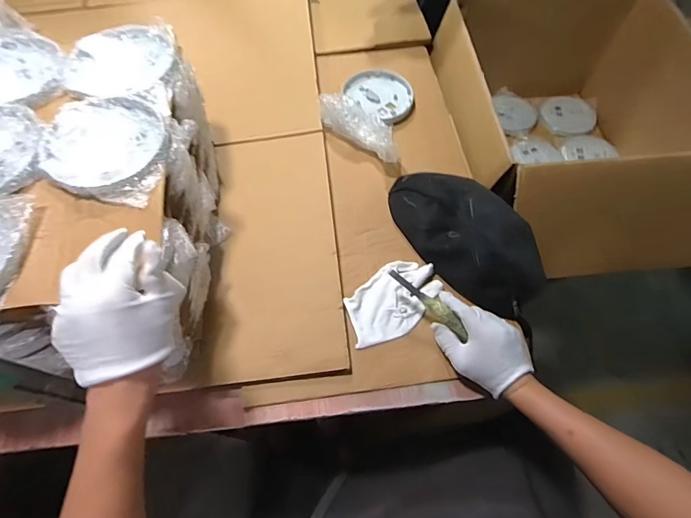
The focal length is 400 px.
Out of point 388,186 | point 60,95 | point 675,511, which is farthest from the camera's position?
point 388,186

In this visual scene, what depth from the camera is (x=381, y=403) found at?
0.527 m

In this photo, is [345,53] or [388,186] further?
[345,53]

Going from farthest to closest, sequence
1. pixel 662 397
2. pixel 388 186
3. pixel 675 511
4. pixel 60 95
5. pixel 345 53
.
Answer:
pixel 662 397
pixel 345 53
pixel 388 186
pixel 60 95
pixel 675 511

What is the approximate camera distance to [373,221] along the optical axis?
0.653 meters

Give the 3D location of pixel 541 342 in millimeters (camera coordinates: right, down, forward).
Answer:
(613, 261, 1237)

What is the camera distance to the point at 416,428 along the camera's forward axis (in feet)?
2.114

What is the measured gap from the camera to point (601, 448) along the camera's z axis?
0.407 meters

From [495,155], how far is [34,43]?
0.696 m

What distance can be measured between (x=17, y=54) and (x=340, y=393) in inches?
24.97

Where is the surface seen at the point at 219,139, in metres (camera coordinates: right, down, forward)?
(-0.231, -0.218, 0.723)

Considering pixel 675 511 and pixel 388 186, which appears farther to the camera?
pixel 388 186

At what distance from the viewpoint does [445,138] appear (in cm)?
73.2

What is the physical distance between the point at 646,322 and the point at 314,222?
1.101m

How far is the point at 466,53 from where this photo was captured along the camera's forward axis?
0.741 meters

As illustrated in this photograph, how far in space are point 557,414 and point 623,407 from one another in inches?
36.65

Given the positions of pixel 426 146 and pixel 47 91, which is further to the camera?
pixel 426 146

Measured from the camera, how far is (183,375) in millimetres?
527

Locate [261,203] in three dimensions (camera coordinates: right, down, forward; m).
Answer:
(-0.137, -0.091, 0.647)

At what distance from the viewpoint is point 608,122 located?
995 millimetres

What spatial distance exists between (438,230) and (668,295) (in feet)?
3.180

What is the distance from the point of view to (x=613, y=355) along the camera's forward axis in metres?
1.182

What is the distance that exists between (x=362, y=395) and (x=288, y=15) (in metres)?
0.761
